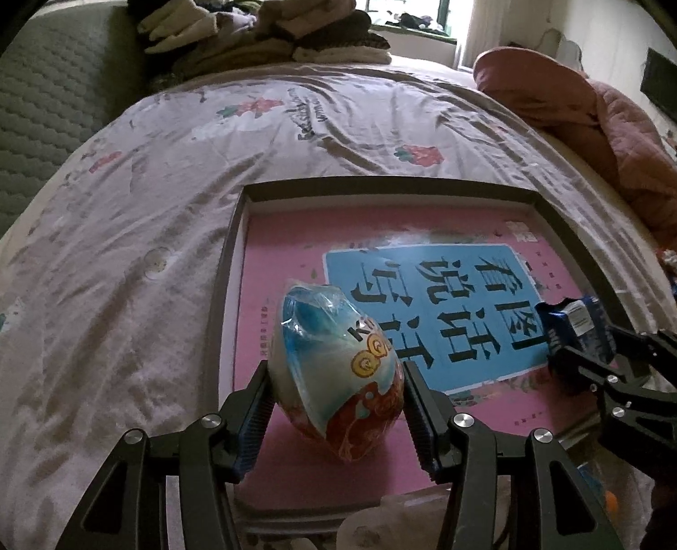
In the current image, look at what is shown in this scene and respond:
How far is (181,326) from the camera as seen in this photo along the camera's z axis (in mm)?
157

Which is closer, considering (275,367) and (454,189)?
(275,367)

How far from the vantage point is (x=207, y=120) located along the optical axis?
36.4cm

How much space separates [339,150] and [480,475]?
1.052 ft

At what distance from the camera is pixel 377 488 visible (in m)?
0.102

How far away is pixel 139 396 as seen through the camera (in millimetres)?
124

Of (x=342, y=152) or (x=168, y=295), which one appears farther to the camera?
(x=342, y=152)

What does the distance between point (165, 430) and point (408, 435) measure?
5.24 inches

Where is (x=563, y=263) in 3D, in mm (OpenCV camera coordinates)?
(218, -16, 206)

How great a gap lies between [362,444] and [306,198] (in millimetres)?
189

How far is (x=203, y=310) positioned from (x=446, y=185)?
226mm

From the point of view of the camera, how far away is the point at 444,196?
9.38 inches

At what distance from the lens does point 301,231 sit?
0.697 feet

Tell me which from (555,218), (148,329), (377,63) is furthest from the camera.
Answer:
(377,63)

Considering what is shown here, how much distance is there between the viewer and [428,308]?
170 mm

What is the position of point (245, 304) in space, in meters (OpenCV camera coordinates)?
(-0.059, 0.018, 0.168)

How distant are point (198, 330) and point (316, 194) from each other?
0.139 metres

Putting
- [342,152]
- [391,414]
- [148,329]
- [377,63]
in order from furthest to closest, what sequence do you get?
1. [377,63]
2. [342,152]
3. [148,329]
4. [391,414]

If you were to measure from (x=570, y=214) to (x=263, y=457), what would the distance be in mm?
414

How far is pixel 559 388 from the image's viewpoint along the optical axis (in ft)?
0.426

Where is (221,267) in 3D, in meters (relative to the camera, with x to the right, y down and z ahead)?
(-0.069, -0.005, 0.154)

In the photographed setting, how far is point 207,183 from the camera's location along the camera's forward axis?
0.249 m

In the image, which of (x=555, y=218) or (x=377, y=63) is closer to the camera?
(x=555, y=218)
